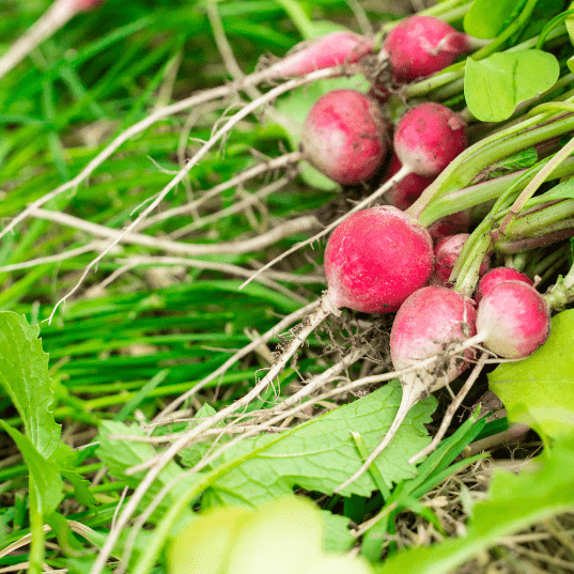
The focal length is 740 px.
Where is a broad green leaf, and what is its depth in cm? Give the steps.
Pixel: (326, 452)
Opposite edges: (208, 491), (429, 418)
Apparent size = √((429 − 208)² + (491 − 418)²) = 233 px
Actual size ≈ 6.2 cm
Depth = focal length × actual size / apparent size = 740 × 6.2 / 233 = 19.7 cm
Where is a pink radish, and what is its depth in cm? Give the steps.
Pixel: (421, 344)
Opposite edges: (340, 490), (451, 291)
Apparent size = √((451 − 340)² + (490 − 291)²) = 228 px
Actual size ≈ 6.2 cm
Depth = focal length × actual size / apparent size = 740 × 6.2 / 228 = 20.1 cm
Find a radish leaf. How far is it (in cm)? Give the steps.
Pixel: (507, 81)
Opposite edges: (465, 99), (557, 60)
Apparent size = √((557 − 465)² + (99 − 60)²) = 100 px
Actual size ≈ 2.8 cm
Depth = focal length × actual size / apparent size = 740 × 2.8 / 100 = 20.7 cm
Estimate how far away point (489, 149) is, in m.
0.212
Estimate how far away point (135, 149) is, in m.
0.301
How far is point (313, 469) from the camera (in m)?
0.195
